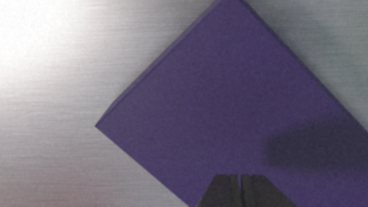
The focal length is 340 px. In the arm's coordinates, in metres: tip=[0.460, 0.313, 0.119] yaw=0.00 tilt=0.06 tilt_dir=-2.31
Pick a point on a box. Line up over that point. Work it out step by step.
Box: at (249, 119)
Where the gripper would land: (235, 154)
Error right in the picture ≈ 0.004 m
Error up in the picture ≈ 0.014 m
Picture right, in the arm's axes = (cos(yaw), sin(yaw)) = (cos(0.00), sin(0.00)) = (1.000, 0.000)
Picture up, in the arm's axes = (-sin(yaw), cos(yaw)) = (0.000, 1.000)
Move = error right · picture right + error up · picture up = 0.004 · (1.000, 0.000) + 0.014 · (0.000, 1.000) = (0.004, 0.014) m
Target = tip + move = (0.460, 0.313) + (0.004, 0.014) = (0.464, 0.327) m
Length of the move = √(0.004² + 0.014²) = 0.015 m
Lined up before the move (within 0.02 m)? 0.015 < 0.02, so yes
